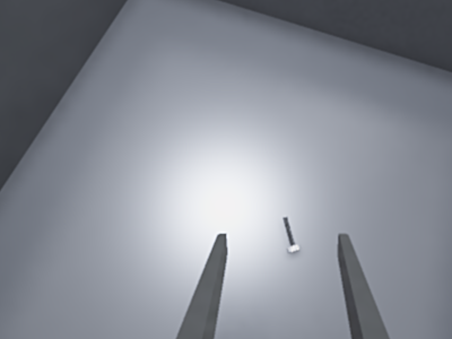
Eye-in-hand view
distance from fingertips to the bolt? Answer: Roughly 9.6 cm.
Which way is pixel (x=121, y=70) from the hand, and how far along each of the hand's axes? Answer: That's 9.9 cm to the left, 0.8 cm up and 14.3 cm forward.
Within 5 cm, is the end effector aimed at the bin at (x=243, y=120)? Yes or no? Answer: Yes.
